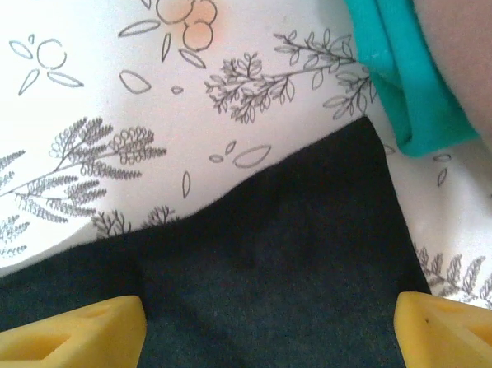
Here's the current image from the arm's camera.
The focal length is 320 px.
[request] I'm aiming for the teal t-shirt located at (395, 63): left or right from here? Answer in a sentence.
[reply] In this image, the teal t-shirt located at (395, 63) sits on the gripper's right.
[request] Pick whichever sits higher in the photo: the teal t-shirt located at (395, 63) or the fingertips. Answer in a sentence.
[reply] The teal t-shirt located at (395, 63) is higher in the photo.
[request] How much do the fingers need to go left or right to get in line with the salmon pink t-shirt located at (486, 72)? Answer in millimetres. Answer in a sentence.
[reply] I need to move sideways to line up with the salmon pink t-shirt located at (486, 72), and the move is 39mm right.
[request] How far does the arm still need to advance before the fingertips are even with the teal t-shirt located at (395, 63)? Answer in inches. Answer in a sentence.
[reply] The approach-axis offset between the TCP and the teal t-shirt located at (395, 63) is 0.2in.
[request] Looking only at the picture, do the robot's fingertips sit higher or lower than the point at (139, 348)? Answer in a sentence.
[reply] The robot's fingertips are higher in the picture.
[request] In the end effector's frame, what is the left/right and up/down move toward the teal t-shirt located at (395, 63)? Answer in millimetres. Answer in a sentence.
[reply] Aligning the claw with the teal t-shirt located at (395, 63) in gripper coordinates takes 27mm right and 66mm up.
